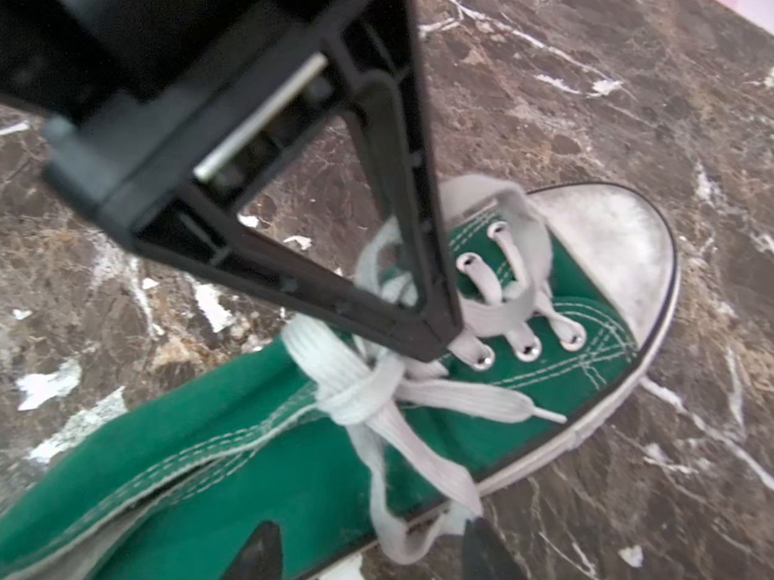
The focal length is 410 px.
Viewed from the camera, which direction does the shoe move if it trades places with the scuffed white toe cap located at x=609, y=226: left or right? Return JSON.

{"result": "right"}

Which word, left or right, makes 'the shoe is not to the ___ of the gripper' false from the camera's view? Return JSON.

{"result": "left"}

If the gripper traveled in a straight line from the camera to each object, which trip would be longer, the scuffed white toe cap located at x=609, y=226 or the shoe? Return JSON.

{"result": "the scuffed white toe cap"}

